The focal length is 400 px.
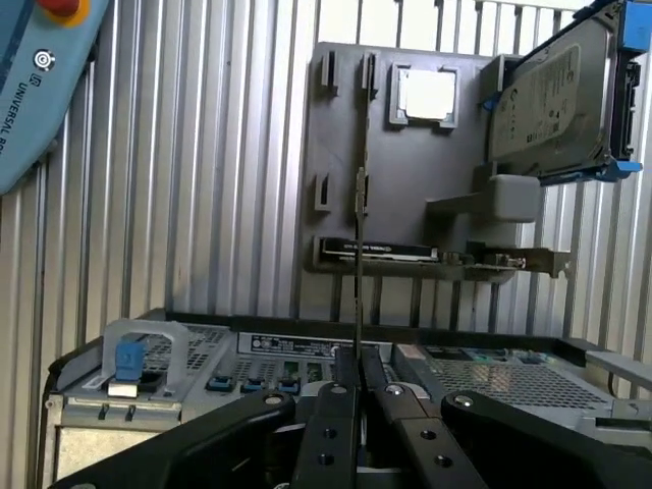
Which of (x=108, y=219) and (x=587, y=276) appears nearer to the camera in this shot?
(x=108, y=219)

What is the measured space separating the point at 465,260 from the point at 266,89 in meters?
0.241

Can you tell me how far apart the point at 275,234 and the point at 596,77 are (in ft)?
0.899

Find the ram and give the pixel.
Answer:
[358, 265]

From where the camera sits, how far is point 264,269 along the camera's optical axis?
385 millimetres

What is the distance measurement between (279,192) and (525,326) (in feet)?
0.922

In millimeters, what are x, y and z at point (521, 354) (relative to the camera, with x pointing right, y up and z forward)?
(182, -97, 370)

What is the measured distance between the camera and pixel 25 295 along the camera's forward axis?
37.1 cm

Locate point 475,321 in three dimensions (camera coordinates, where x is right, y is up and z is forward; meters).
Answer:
(0.151, -0.073, 0.401)

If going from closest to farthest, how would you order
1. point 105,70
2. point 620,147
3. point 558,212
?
1. point 620,147
2. point 105,70
3. point 558,212

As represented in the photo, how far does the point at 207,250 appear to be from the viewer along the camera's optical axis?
381 millimetres

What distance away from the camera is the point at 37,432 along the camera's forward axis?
0.373m

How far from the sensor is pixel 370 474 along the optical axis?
0.079m

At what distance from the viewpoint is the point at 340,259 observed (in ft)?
1.040

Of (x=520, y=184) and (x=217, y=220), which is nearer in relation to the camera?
(x=520, y=184)

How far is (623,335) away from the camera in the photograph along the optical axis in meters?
0.410

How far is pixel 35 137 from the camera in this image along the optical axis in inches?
13.18

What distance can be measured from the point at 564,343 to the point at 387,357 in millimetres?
168
